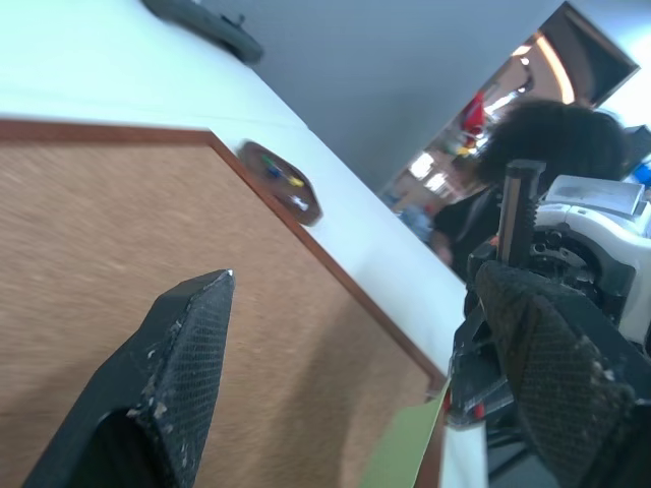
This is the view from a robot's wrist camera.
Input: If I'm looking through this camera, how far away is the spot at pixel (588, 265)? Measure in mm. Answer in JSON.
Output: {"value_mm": 163}
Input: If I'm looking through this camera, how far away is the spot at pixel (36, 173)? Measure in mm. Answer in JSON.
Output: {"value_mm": 186}
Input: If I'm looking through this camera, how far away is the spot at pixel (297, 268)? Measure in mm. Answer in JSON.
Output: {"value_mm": 287}
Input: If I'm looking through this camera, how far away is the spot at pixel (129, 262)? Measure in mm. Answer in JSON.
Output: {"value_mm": 187}
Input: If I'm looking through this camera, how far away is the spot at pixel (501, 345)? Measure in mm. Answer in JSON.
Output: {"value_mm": 89}
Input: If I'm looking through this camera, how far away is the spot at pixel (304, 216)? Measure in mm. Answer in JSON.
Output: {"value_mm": 370}
